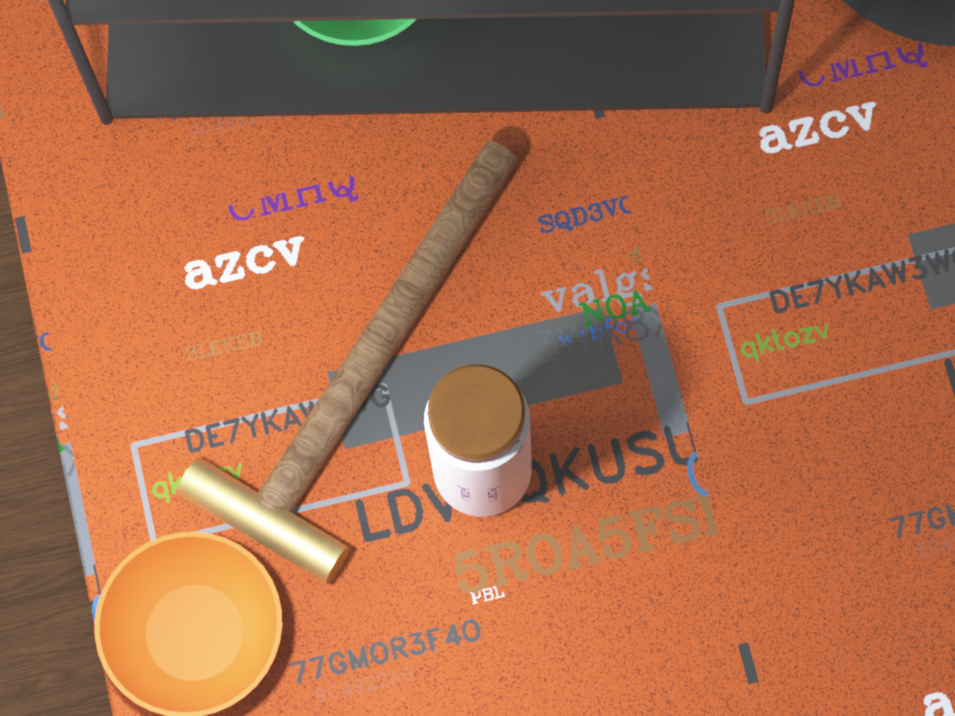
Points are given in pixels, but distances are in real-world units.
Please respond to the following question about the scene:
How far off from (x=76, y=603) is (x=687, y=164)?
0.81 m

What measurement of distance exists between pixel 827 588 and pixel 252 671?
0.36 meters

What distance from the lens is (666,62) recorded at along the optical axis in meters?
1.77

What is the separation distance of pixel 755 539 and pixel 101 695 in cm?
80.7

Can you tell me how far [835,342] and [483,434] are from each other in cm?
28.0

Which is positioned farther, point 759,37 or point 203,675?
point 759,37

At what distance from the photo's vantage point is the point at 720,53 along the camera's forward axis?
177.4cm

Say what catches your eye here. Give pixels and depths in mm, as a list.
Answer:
- bowl (187,624): 1679 mm

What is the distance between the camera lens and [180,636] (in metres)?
1.68

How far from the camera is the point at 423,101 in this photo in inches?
69.72

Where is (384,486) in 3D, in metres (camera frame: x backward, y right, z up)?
(-1.704, -0.058, -0.080)

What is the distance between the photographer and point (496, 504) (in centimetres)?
166.7

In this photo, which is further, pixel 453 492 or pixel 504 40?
pixel 504 40

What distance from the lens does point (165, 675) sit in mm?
1669

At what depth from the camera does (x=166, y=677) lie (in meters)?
1.67

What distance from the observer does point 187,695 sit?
1659 millimetres

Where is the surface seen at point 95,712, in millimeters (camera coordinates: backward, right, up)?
(-2299, -323, -300)
